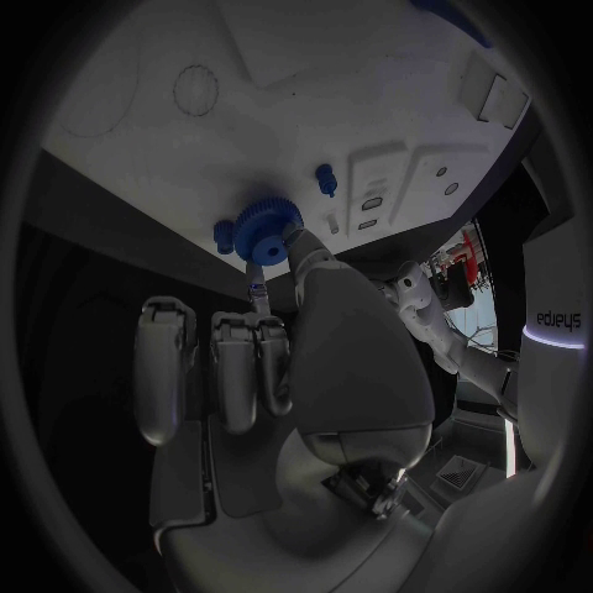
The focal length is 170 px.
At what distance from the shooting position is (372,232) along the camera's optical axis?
22.1 cm

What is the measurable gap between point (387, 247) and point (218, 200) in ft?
1.028

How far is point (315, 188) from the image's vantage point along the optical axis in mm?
135

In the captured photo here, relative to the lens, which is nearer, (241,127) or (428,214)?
(241,127)

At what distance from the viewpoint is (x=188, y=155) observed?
3.05 inches

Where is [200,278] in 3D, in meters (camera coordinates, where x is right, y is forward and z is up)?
(-0.150, 0.248, 0.023)

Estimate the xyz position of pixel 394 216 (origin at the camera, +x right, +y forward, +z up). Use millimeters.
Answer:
(133, 182, 83)

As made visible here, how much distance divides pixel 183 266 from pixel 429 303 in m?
0.478

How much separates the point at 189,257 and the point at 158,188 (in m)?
0.105

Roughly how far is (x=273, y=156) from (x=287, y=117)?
0.026 meters

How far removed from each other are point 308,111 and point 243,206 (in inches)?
3.25

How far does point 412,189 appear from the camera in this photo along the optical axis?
5.51 inches

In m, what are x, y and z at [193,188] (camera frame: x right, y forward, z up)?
(-0.073, 0.100, 0.064)

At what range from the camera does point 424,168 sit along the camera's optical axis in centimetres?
11.2

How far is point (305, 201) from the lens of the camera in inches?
5.87

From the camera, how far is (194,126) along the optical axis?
0.064 meters

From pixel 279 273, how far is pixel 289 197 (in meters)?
0.166

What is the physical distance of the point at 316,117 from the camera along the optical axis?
0.261ft

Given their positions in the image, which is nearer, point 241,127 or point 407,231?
point 241,127

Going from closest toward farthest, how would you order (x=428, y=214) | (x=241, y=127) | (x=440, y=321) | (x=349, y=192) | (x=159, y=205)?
(x=241, y=127) < (x=159, y=205) < (x=349, y=192) < (x=428, y=214) < (x=440, y=321)

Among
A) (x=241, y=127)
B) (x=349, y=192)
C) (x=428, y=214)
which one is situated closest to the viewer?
(x=241, y=127)

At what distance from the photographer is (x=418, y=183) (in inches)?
5.16

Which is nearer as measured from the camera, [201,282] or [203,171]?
[203,171]
